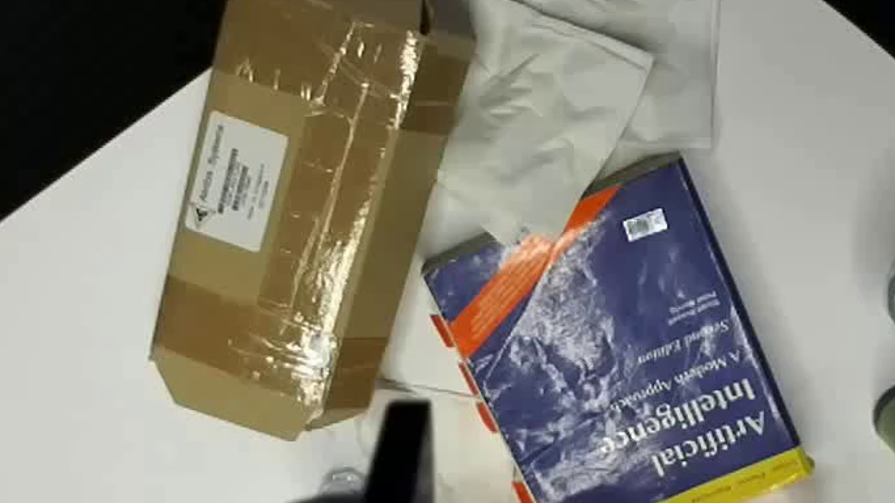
> So how far is the cardboard box at [346, 26] from the white napkin at [556, 79]? No need to be exact.
roughly 13 centimeters
> Depth to the white napkin at [556, 79], please. No need to be exact.
roughly 61 centimeters
> What does the white napkin at [556, 79] measure across? No need to be exact.
roughly 10 centimeters
